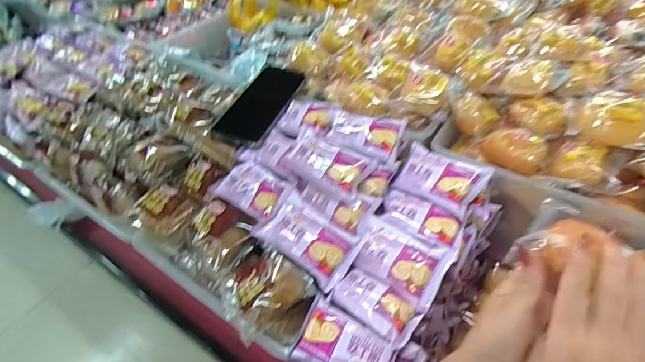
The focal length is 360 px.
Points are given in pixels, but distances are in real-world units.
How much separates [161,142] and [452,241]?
43.0 centimetres

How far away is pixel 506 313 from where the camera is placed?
0.945 feet

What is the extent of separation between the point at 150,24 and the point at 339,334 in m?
0.85

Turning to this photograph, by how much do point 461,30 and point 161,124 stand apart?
49.7 cm

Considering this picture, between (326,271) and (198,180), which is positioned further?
(198,180)

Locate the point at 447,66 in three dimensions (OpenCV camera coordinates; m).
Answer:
(0.187, -0.169, 0.520)

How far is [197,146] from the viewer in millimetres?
522

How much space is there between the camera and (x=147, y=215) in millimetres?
494

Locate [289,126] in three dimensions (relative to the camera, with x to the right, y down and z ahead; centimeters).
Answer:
(-4.2, -7.3, 49.1)

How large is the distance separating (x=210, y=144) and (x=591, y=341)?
461 millimetres

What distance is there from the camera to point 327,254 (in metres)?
0.38

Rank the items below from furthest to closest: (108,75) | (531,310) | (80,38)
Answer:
(80,38) → (108,75) → (531,310)

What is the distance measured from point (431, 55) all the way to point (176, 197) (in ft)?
1.38

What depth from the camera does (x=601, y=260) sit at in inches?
10.62

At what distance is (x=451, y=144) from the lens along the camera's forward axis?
1.628 ft

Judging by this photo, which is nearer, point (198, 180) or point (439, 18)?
point (198, 180)

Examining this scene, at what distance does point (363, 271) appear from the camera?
0.38 meters

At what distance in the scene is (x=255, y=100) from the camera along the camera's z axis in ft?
1.77

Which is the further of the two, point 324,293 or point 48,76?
point 48,76

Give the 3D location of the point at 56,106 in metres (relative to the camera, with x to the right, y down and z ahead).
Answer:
(-0.458, -0.129, 0.672)

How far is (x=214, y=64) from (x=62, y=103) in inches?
10.61

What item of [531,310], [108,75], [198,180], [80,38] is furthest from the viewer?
[80,38]

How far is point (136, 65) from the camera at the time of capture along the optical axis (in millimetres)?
712
